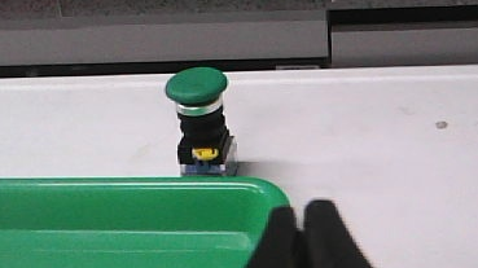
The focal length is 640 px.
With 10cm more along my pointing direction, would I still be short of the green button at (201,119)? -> yes
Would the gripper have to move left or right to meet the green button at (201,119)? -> left
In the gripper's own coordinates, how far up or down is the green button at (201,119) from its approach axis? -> 8.8cm down
